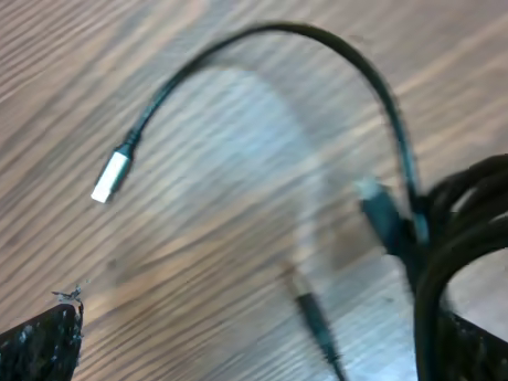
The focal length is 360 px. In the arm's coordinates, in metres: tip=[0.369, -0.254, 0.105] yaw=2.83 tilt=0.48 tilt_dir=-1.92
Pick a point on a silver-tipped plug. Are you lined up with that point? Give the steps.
Silver-tipped plug: pixel (116, 169)
Where the gripper would land: (253, 262)
Offset right in the image ≈ -0.078 m
Offset up in the image ≈ 0.053 m
Image right, in the arm's axes = (cos(yaw), sin(yaw)) = (cos(2.83), sin(2.83)) = (-0.952, 0.307)
Image up, in the arm's axes = (-sin(yaw), cos(yaw)) = (-0.307, -0.952)
Move = offset right * image right + offset up * image up = -0.078 * (-0.952, 0.307) + 0.053 * (-0.307, -0.952) = (0.058, -0.074) m
New position = tip + move = (0.369, -0.254) + (0.058, -0.074) = (0.427, -0.328) m
Length of the move = sqrt(0.058^2 + (-0.074)^2) = 0.094 m
Lined up (within 0.02 m)? 0.094 >= 0.02, so no
